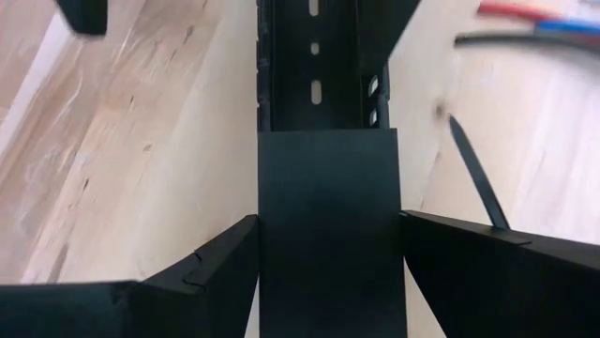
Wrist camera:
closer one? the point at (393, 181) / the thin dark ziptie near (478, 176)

The point at (393, 181)

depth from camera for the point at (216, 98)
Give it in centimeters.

16.1 centimeters

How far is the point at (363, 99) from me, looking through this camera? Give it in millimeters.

150 millimeters

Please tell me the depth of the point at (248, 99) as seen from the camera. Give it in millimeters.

161 millimeters

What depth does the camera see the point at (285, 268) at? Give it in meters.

0.102 meters

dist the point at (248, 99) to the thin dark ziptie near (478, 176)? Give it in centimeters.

12.5 centimeters

